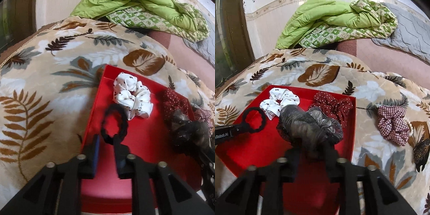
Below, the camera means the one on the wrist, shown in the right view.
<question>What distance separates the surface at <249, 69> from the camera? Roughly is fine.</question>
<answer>0.43 m</answer>
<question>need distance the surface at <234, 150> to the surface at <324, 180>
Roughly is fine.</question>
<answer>0.20 m</answer>
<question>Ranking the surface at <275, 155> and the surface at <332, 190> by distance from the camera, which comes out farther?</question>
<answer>The surface at <275, 155></answer>
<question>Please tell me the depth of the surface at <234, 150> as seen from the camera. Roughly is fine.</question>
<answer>0.14 m</answer>
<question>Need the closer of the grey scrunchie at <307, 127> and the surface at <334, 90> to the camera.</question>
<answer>The grey scrunchie at <307, 127></answer>
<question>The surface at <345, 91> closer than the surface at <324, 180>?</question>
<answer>No</answer>
